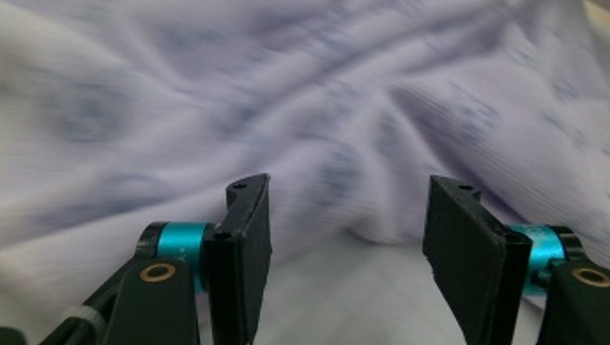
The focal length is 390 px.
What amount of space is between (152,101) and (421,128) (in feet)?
0.323

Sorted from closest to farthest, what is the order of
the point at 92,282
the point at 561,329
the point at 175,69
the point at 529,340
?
the point at 561,329 < the point at 92,282 < the point at 529,340 < the point at 175,69

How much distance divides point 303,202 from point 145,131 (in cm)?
5.1

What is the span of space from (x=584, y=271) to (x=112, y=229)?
10.0 cm

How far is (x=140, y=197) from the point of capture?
0.101m

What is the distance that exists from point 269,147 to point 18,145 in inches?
2.74

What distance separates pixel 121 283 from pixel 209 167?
0.055m

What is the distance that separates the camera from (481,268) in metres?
0.072

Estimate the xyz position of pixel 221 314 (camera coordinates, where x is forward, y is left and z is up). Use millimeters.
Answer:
(70, 15, -26)

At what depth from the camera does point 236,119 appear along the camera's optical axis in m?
0.132

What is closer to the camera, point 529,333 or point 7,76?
point 529,333

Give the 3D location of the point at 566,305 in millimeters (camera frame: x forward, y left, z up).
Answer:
(60, -42, -21)

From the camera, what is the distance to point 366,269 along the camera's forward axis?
0.129 meters

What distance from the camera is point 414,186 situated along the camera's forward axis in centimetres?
13.3

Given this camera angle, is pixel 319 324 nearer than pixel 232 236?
No

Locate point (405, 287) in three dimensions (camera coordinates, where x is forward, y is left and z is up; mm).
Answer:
(133, -35, -40)

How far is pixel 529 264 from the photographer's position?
72mm

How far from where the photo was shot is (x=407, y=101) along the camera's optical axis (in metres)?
0.158

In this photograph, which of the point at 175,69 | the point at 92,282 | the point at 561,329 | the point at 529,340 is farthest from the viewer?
the point at 175,69

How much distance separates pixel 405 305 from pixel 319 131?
0.067 meters

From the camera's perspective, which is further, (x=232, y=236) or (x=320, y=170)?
(x=320, y=170)

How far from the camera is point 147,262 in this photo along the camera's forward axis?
70 mm

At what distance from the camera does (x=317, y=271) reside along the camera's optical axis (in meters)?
0.125
